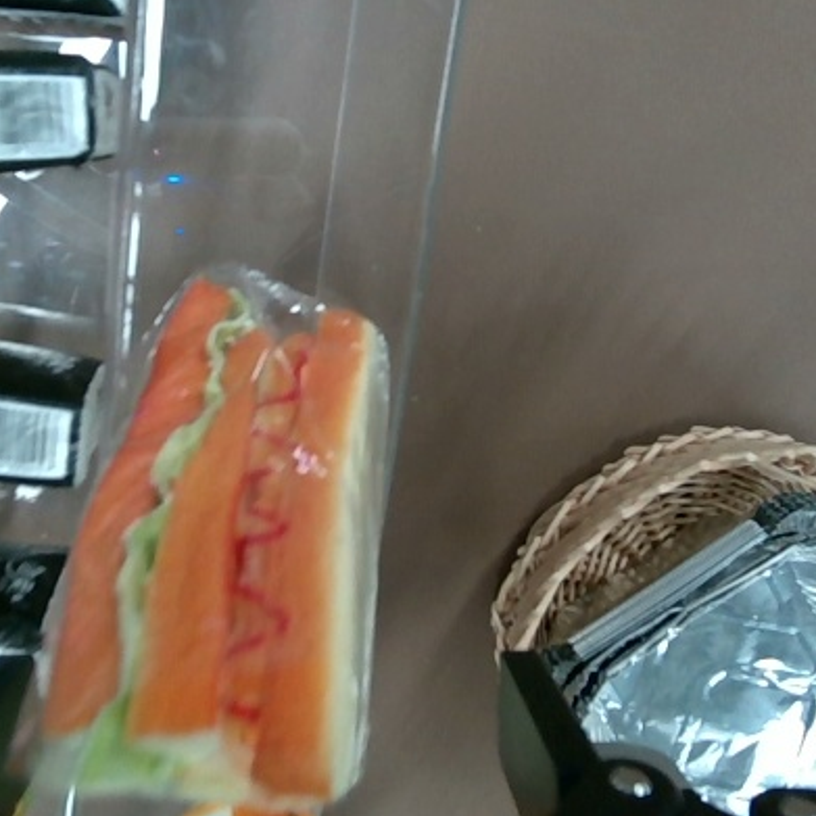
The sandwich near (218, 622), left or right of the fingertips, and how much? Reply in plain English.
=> I'd say 0.3 inches left.
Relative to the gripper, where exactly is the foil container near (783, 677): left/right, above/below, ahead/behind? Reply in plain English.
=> Head 8.9 inches right, 4.5 inches down and 8.4 inches forward.
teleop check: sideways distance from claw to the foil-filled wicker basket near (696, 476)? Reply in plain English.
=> It comes to 6.7 inches right.
